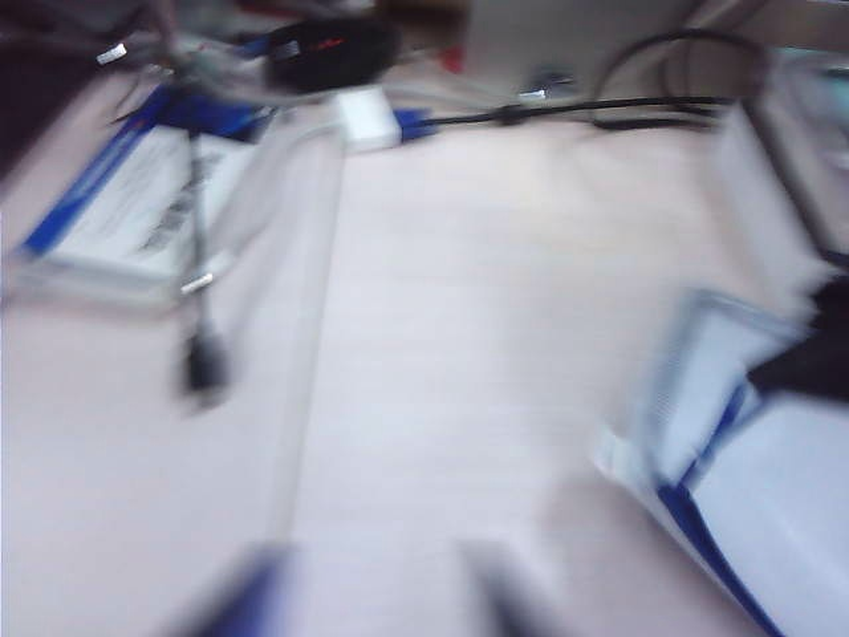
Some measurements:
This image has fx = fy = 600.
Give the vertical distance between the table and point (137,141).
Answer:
approx. 2.2 centimeters
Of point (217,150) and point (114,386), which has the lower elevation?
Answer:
point (114,386)
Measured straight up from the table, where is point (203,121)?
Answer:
approx. 2.2 centimeters
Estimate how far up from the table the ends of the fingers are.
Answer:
approx. 20.3 centimeters
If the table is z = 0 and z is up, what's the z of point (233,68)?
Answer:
approx. 2.1 centimeters
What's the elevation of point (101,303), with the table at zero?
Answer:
approx. 0.0 centimeters
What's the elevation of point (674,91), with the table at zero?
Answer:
approx. 2.2 centimeters
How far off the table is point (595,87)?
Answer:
approx. 2.1 centimeters
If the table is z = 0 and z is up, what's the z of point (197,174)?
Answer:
approx. 2.2 centimeters
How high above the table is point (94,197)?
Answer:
approx. 2.2 centimeters
